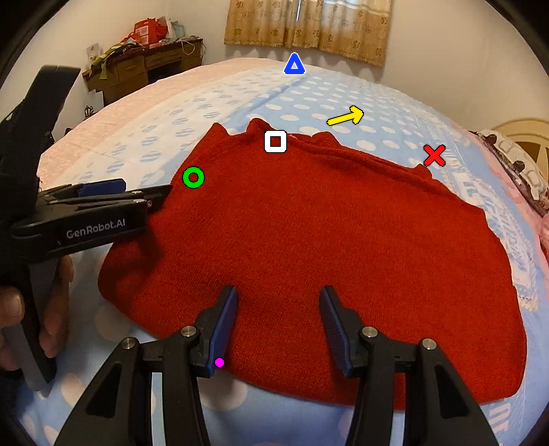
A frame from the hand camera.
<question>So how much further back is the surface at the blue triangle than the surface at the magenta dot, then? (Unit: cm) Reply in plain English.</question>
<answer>Along the optical axis, the surface at the blue triangle is offset behind the surface at the magenta dot by 77.1 centimetres.</answer>
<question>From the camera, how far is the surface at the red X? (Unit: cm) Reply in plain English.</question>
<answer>The surface at the red X lies at roughly 30.8 centimetres from the camera.</answer>
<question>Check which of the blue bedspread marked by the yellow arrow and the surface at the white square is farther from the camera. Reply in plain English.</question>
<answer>Looking at the blue bedspread marked by the yellow arrow and the surface at the white square, the one further back is the blue bedspread marked by the yellow arrow.</answer>
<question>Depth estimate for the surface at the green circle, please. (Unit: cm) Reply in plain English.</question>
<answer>The distance from the camera to the surface at the green circle is 16.6 centimetres.</answer>
